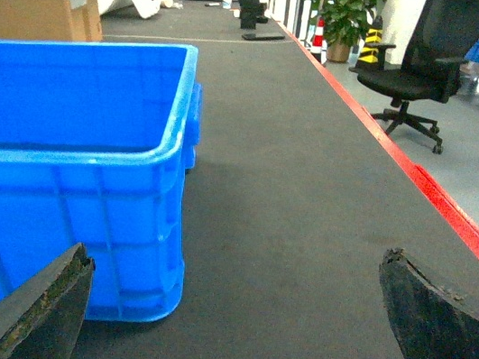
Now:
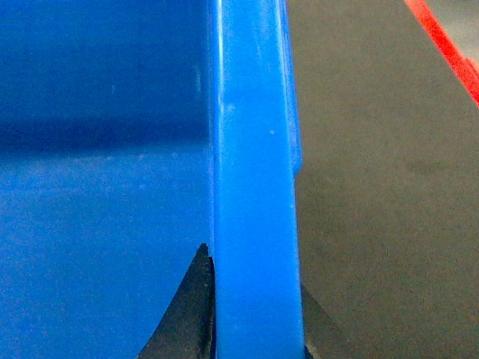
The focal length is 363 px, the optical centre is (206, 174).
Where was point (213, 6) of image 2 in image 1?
moved
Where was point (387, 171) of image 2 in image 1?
[342, 241]
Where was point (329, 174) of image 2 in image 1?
[286, 240]
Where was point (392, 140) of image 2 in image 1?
[348, 217]
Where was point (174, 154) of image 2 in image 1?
hidden
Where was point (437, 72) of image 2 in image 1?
[391, 171]
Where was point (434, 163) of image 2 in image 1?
[388, 237]
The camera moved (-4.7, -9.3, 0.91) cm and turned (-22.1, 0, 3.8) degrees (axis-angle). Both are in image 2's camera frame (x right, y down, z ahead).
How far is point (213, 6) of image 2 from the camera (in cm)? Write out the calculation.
In image 1: it moved, so can't triangulate
Depth by eye ≈ 8.1 cm
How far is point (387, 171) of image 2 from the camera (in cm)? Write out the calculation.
In image 1: (342, 241)
Lens distortion: small
Corrected for the turn = (342, 241) rotated by (22.1, 0, -3.8) degrees = (343, 90)
Parallax in y = 90 − 171 = -81 px
Pixels from centre = 90 − 174 = -84 px
Depth = (focal length × move down − pixels from centre × move ahead) / parallax = (363 × (-9.3) − (-84) × 0.91) / (-81) = (-3375.9 − (-76.44)) / (-81) = -3299.46 / (-81) = 40.7 cm
